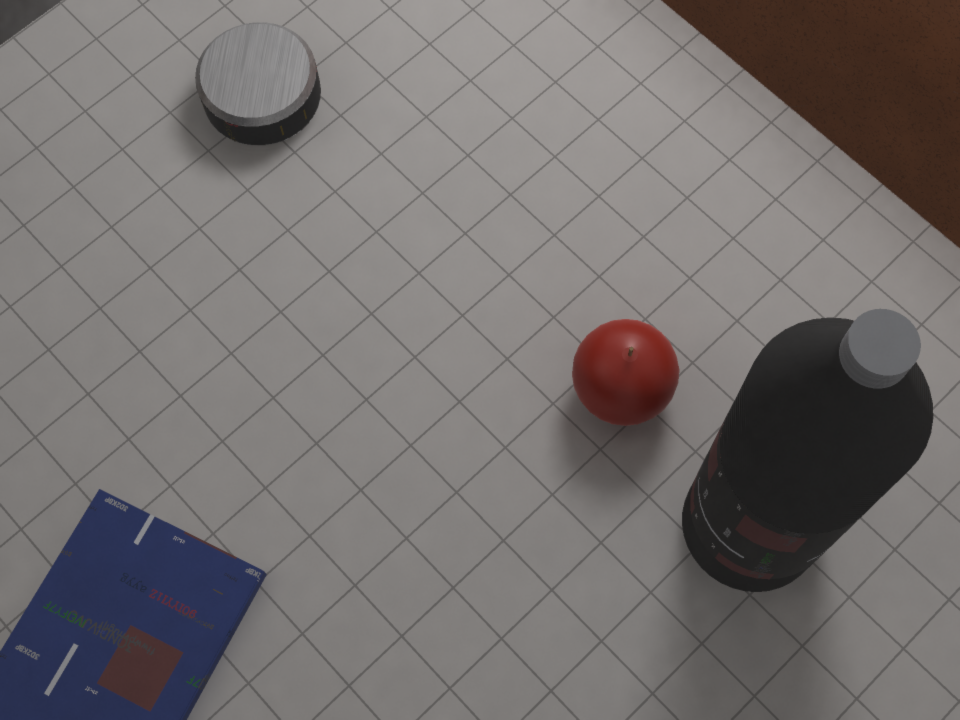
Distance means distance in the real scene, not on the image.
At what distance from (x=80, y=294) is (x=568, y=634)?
1.315ft

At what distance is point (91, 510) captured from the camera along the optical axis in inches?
33.03

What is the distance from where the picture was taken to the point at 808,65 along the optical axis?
104.6 centimetres

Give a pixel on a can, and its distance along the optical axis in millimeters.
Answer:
[258,83], 923 millimeters

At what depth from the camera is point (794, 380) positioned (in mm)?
597

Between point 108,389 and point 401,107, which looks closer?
point 108,389

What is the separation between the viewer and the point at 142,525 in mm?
835

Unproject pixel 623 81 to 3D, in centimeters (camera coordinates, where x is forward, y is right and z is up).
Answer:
(96.0, 10.4, 20.2)

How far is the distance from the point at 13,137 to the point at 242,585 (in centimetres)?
37.6

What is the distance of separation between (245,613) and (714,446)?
313mm

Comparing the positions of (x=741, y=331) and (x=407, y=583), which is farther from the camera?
(x=741, y=331)

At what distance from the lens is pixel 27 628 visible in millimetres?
813

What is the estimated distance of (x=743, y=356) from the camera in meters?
0.883

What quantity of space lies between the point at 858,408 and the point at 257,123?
1.641 feet

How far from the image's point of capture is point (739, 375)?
2.881ft

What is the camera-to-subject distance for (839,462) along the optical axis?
597mm

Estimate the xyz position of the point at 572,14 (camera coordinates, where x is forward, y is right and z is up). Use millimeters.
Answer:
(982, 68, 256)

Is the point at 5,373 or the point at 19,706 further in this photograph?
the point at 5,373
